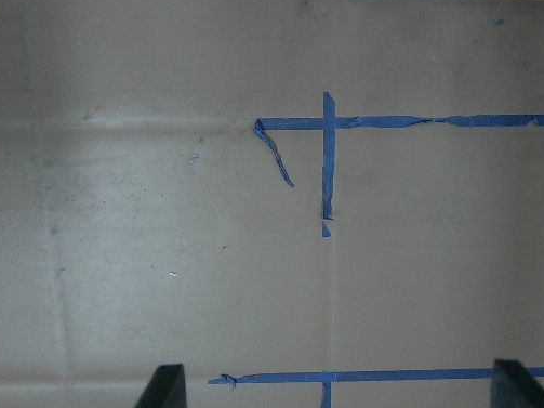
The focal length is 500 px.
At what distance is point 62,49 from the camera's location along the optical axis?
1.396 feet

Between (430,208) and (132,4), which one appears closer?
(132,4)

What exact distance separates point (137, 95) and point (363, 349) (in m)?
0.31

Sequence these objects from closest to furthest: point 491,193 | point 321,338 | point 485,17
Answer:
point 485,17 → point 491,193 → point 321,338

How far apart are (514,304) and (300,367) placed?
21.0 cm

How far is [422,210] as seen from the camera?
1.467 feet

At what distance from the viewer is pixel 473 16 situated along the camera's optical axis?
0.41 meters

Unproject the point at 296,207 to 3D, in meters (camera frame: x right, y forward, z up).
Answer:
(0.022, 0.449, -0.003)

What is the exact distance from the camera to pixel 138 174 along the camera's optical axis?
1.465 feet

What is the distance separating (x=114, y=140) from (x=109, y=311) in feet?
0.52

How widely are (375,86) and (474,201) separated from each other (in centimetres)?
13.7

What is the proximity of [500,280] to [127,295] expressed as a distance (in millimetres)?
345

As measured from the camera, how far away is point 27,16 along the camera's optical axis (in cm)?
42.1

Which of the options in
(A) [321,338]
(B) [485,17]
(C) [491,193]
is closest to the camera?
(B) [485,17]

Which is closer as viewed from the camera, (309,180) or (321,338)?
(309,180)

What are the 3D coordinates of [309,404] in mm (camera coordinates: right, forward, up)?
(37, 490, -194)

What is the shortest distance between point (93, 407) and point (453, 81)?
0.45 metres

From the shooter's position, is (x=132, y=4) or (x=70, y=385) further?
(x=70, y=385)

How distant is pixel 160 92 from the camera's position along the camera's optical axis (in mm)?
431

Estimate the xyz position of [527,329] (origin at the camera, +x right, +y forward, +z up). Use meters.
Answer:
(0.243, 0.469, -0.119)

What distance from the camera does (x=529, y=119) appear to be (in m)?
0.43

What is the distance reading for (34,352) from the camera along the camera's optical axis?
0.48m

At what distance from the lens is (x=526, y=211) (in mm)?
445
